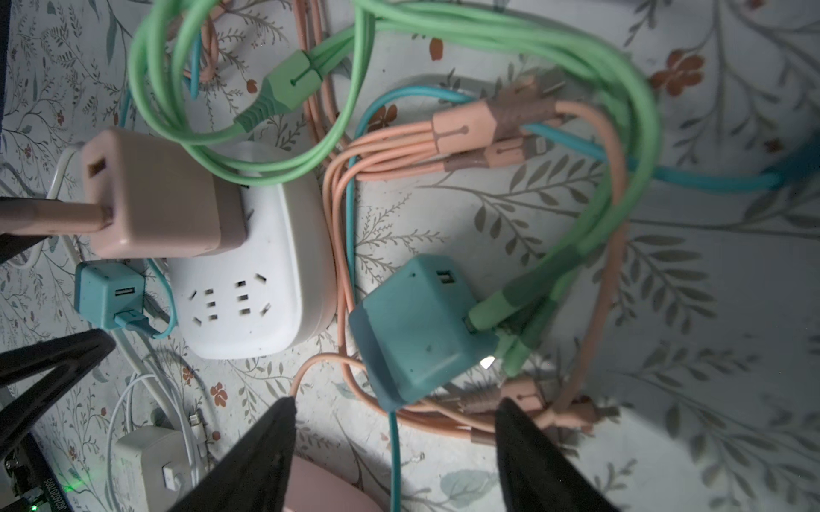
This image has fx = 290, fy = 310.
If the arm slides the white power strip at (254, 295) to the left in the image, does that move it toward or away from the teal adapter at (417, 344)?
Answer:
Away from
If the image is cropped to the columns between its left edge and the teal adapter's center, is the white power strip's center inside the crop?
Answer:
Yes
